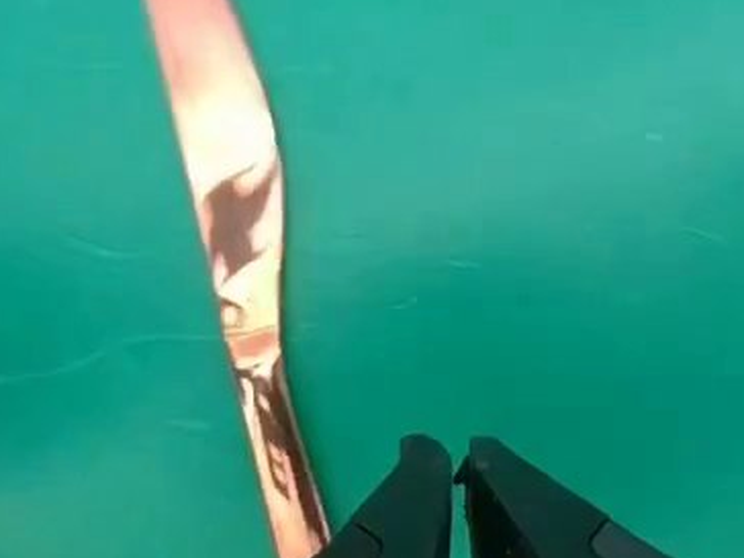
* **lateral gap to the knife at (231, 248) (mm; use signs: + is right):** -44
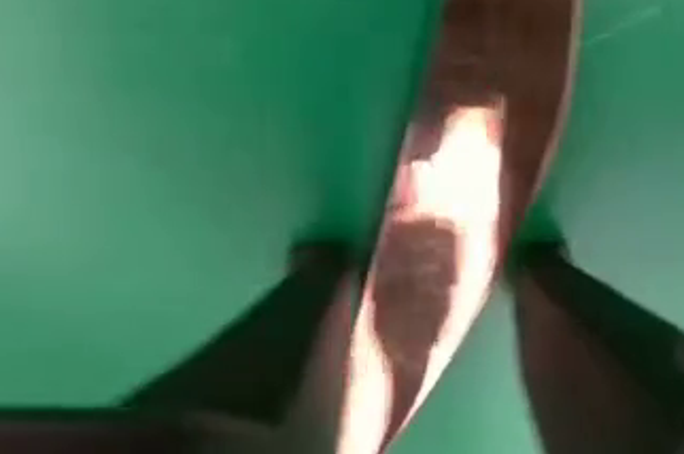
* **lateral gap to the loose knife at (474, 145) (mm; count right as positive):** 4
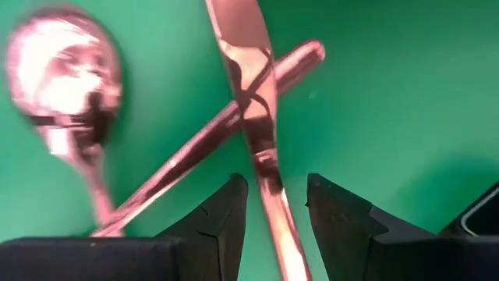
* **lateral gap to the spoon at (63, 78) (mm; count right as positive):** -78
